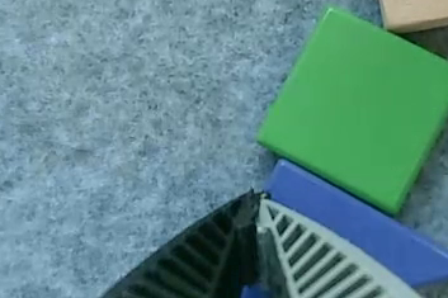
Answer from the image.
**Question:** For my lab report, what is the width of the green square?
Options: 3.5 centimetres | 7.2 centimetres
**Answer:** 3.5 centimetres

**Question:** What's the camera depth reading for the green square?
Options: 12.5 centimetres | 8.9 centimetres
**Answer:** 12.5 centimetres

